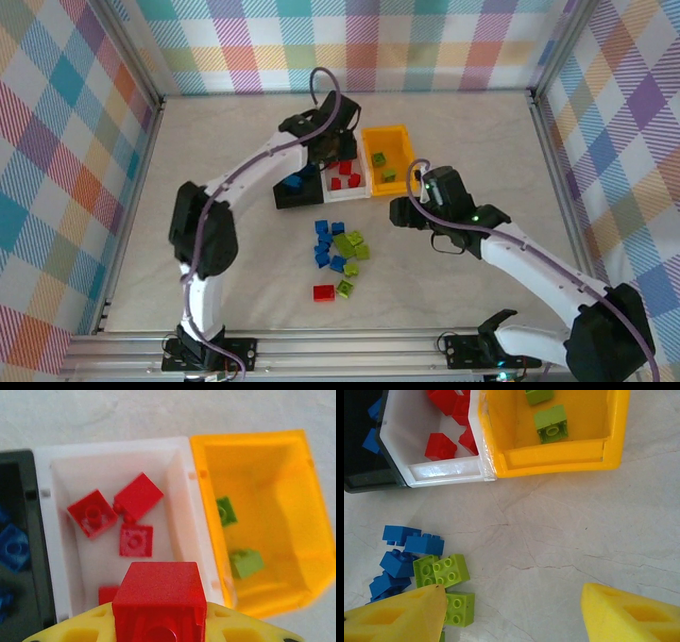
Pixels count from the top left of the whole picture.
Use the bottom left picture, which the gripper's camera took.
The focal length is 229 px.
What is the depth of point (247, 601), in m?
0.235
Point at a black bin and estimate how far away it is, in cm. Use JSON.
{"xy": [11, 456], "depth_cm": 15.8}
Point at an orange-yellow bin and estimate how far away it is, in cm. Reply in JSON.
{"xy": [249, 441], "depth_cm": 20.3}
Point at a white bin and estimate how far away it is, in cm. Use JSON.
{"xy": [121, 447], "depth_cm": 17.7}
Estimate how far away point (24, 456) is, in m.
0.160
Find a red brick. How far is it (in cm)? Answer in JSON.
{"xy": [159, 613], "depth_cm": 7.2}
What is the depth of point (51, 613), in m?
0.151
